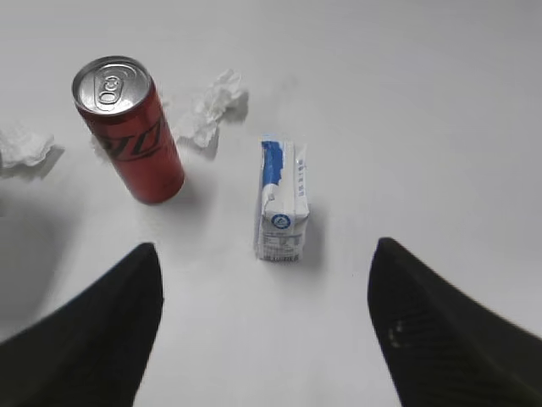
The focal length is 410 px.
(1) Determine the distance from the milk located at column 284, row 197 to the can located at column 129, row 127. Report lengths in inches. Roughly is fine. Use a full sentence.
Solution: The actual distance between the milk located at column 284, row 197 and the can located at column 129, row 127 is close to 5 inches.
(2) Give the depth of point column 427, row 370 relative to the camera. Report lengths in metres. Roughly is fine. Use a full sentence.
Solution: In this image, the depth of point column 427, row 370 is roughly 0.09 metres.
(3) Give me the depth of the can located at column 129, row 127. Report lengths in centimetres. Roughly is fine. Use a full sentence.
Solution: The distance from the camera to the can located at column 129, row 127 is 29 centimetres.
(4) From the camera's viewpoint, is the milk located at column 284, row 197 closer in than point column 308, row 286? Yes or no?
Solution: Yes
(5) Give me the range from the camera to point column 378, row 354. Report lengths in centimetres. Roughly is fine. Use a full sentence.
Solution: Point column 378, row 354 lies at roughly 33 centimetres from the camera.
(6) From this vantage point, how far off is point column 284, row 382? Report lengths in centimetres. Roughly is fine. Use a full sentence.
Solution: In this image, the depth of point column 284, row 382 is roughly 32 centimetres.
